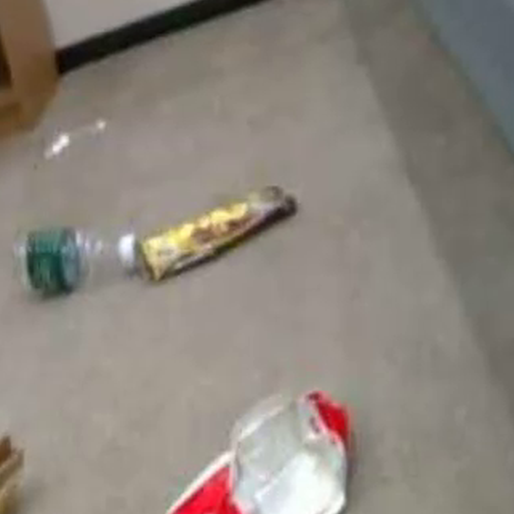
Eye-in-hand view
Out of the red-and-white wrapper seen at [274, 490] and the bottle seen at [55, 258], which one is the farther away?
As for the red-and-white wrapper seen at [274, 490] and the bottle seen at [55, 258], the farther away is the bottle.
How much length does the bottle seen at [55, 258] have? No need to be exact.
The length of the bottle seen at [55, 258] is about 16 centimeters.
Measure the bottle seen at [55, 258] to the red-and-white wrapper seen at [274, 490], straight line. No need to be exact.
The distance of the bottle seen at [55, 258] from the red-and-white wrapper seen at [274, 490] is about 49 centimeters.
